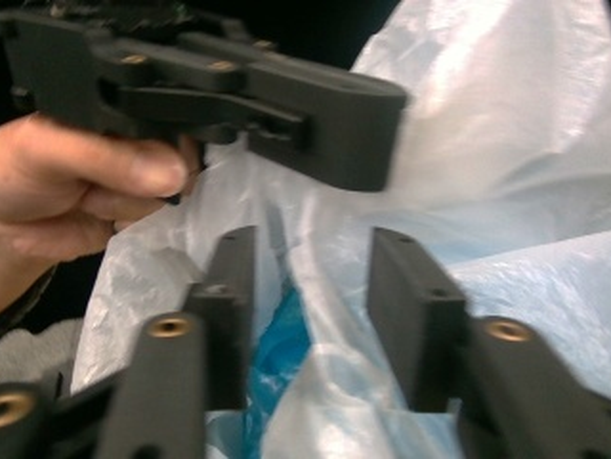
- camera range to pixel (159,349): 6 cm
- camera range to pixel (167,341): 7 cm
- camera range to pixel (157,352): 6 cm
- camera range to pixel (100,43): 13 cm
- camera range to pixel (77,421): 6 cm
